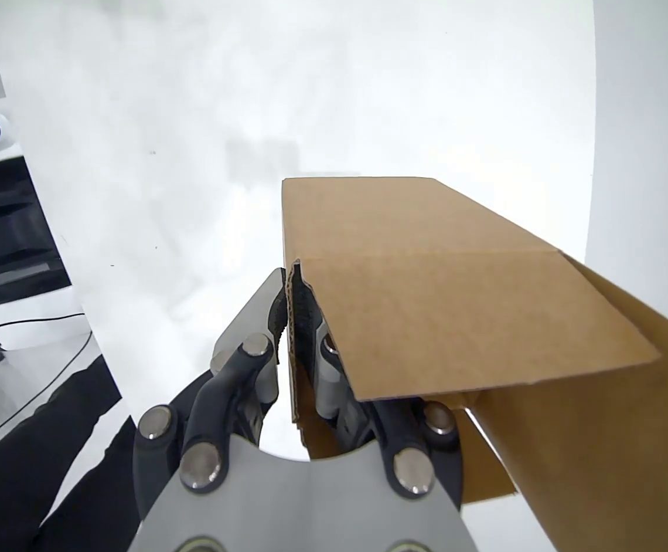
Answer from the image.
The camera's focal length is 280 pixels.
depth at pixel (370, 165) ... 11.3 inches
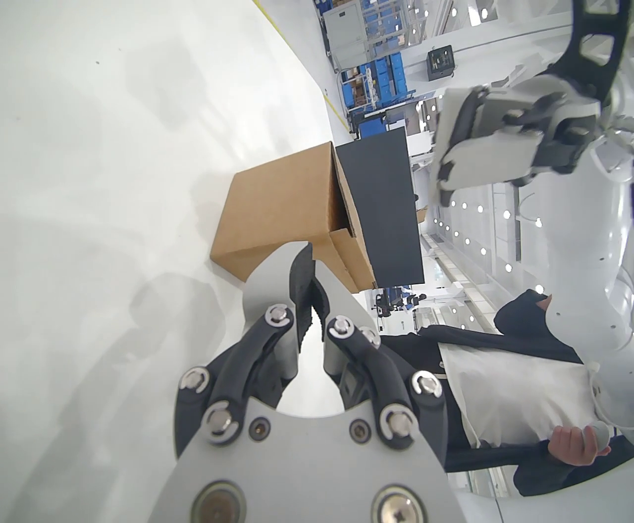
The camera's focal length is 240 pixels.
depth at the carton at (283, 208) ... 5.4 inches
